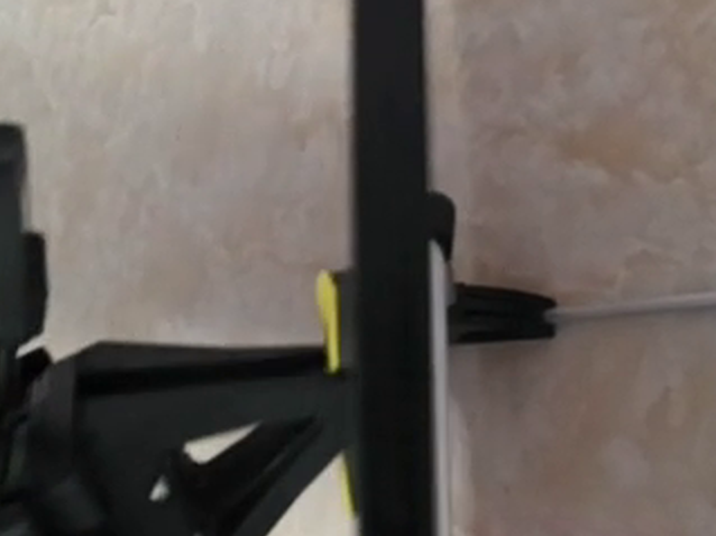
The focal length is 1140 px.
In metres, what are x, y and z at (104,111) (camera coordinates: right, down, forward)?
(-0.130, -0.081, 0.580)

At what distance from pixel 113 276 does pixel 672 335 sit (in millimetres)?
303

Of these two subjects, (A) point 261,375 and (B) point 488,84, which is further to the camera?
(B) point 488,84

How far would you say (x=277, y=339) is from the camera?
0.46 meters

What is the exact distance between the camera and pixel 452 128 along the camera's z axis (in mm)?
411

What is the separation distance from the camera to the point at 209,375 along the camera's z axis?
0.32m

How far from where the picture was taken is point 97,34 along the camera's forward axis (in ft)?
1.96

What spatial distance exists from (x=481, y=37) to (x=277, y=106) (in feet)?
0.36

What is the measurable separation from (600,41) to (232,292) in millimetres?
195

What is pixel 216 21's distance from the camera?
1.710 feet

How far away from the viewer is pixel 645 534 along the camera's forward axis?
331 mm

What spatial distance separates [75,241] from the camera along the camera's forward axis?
581 millimetres

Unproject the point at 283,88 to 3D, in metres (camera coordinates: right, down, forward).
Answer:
(-0.031, -0.075, 0.479)

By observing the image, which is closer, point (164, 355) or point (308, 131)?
point (164, 355)

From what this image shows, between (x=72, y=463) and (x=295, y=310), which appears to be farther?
(x=295, y=310)

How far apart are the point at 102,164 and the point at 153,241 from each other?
67 mm

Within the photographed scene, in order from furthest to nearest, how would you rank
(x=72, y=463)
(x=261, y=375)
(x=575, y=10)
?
(x=575, y=10)
(x=261, y=375)
(x=72, y=463)

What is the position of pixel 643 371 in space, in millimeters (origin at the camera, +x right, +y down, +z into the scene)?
(87, 31, 341)

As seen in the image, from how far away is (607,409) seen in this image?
13.69 inches

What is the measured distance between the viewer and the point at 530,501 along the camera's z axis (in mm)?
363

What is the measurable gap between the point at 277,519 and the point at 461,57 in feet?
0.61

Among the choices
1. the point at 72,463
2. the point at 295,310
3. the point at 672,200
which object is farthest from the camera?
the point at 295,310
